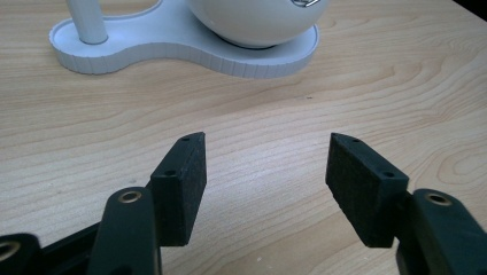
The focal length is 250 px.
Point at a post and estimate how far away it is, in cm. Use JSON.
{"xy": [89, 18], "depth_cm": 17.9}
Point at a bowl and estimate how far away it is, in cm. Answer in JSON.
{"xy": [256, 18], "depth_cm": 17.8}
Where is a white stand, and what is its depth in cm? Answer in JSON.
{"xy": [174, 48], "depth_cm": 21.4}
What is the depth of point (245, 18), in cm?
17.9
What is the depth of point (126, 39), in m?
0.20
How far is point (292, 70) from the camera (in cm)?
23.7
